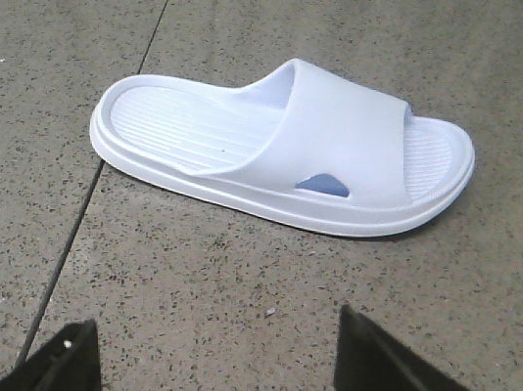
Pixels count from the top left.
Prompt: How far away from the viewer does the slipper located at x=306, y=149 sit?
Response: 27 cm.

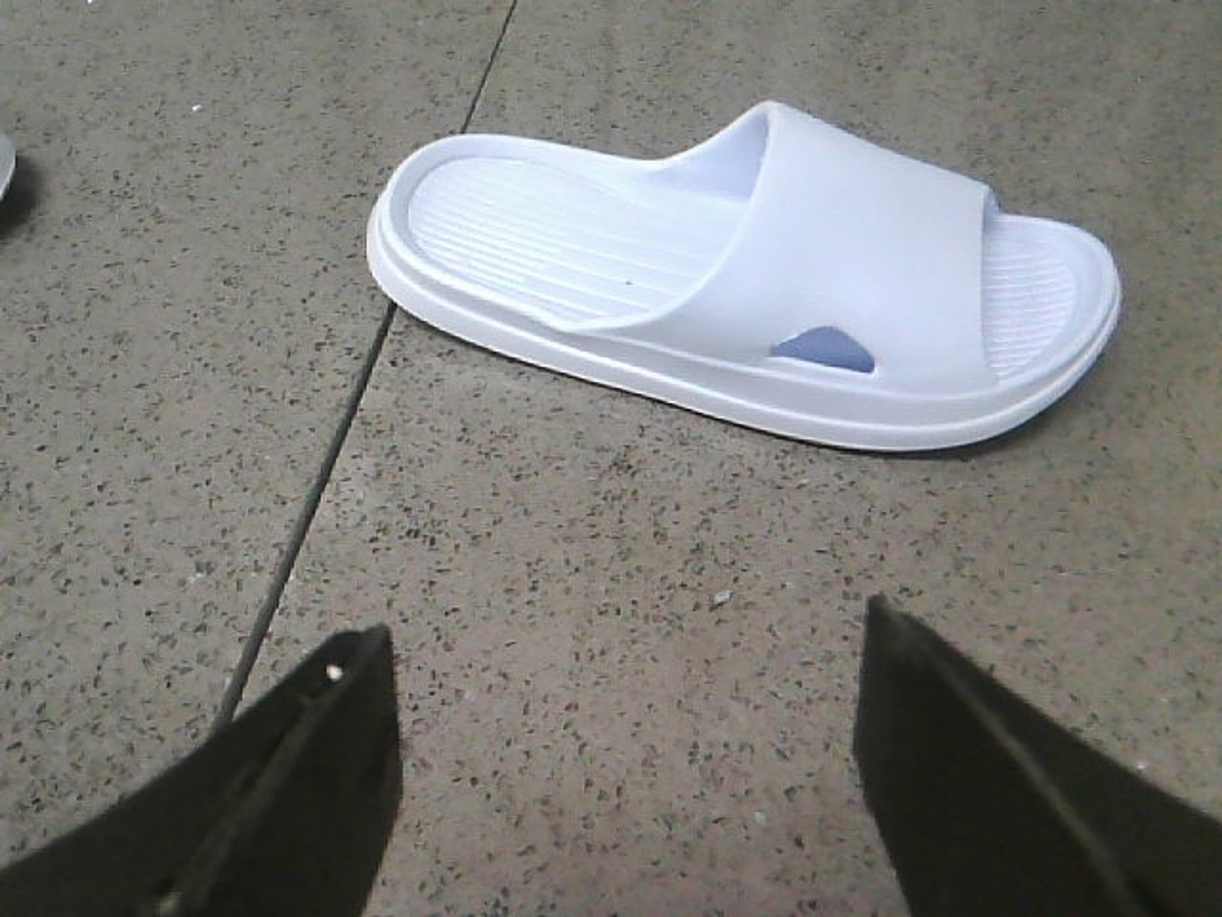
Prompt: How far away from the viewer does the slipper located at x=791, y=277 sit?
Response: 27 cm.

